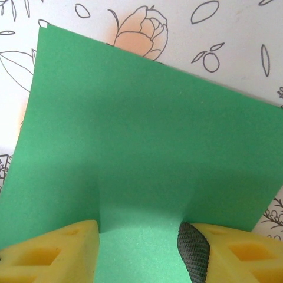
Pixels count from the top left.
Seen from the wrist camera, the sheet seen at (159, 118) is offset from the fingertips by 0.4 cm to the right.
